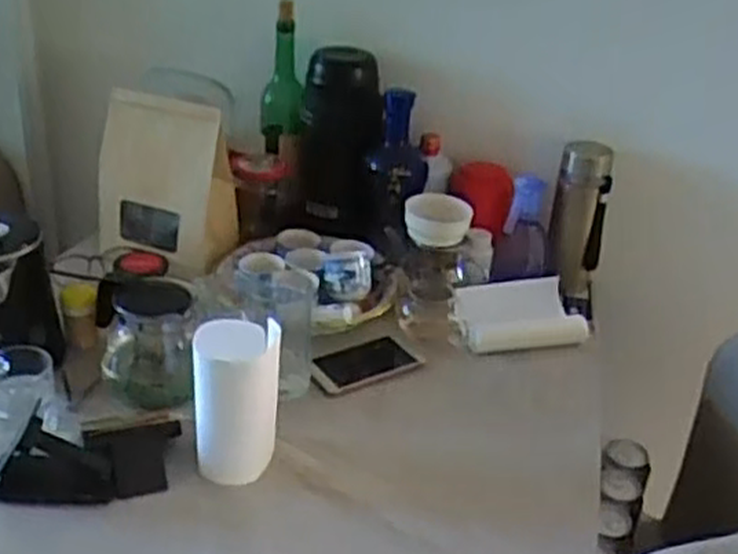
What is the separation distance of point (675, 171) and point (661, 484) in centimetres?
43.5

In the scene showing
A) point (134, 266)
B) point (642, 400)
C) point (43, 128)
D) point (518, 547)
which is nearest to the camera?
point (518, 547)

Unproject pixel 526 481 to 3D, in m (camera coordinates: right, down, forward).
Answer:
(0.178, 0.232, 1.017)

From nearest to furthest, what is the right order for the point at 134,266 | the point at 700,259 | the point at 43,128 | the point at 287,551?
the point at 287,551
the point at 134,266
the point at 700,259
the point at 43,128

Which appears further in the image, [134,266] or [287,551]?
[134,266]

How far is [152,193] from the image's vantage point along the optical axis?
1185 millimetres

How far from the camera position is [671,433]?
114.5 cm

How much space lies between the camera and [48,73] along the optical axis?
1.359m

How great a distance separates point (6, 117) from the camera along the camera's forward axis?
144.8 centimetres

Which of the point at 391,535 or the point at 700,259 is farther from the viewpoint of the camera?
the point at 700,259

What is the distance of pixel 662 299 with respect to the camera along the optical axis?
1233mm

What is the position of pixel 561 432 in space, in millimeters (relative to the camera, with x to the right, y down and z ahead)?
(234, 189, 1096)

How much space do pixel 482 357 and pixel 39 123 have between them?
84.3 centimetres

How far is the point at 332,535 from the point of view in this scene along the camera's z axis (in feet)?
2.734

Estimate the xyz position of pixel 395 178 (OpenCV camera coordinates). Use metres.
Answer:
(0.035, -0.130, 1.178)

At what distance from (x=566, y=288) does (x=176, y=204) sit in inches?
21.35

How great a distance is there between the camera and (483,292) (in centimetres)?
114.1

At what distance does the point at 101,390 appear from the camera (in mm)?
954

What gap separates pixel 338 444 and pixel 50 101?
81.1cm

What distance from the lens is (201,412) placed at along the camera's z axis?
2.787 feet

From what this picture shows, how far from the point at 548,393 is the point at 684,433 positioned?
189 millimetres

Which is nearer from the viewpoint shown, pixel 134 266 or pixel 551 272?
pixel 134 266

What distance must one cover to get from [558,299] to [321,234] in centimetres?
33.4
